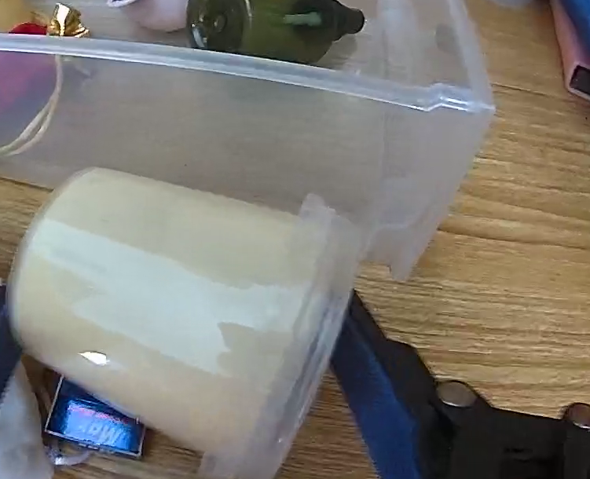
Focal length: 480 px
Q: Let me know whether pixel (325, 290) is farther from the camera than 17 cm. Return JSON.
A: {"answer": false}
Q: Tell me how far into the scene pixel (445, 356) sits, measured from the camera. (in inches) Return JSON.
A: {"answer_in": 5.9}
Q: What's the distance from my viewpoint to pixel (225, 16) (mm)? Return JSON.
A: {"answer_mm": 167}
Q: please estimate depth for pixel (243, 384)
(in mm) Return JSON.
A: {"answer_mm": 81}
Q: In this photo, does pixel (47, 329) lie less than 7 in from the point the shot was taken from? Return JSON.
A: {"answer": true}
